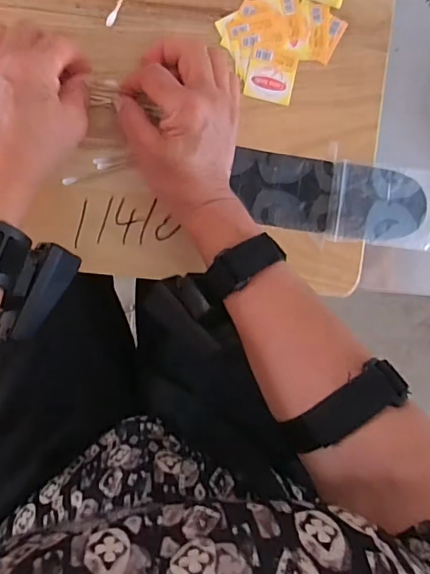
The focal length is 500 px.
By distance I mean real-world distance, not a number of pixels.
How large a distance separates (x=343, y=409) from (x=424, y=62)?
1.090 ft

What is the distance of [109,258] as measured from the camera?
396 mm

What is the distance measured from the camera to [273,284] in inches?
12.69

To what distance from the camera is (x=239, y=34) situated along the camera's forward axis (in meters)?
0.371

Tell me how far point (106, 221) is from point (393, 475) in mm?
254

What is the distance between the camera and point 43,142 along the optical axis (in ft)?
0.994

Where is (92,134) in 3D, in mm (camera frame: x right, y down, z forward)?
(-96, -122, 368)

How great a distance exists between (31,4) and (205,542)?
14.33 inches

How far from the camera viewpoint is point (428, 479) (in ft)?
0.896

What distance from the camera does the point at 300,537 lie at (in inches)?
8.89

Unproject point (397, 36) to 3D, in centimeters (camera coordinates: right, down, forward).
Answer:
(17.7, -24.8, 45.4)

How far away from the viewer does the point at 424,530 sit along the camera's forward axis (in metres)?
0.258

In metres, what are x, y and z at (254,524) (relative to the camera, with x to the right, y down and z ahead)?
(0.016, 0.095, 0.234)

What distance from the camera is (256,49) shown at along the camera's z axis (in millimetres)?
375

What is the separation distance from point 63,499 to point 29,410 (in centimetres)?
7.4

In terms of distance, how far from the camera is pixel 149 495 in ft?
1.131

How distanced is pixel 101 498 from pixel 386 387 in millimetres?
198

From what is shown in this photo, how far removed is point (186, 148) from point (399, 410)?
0.202 metres
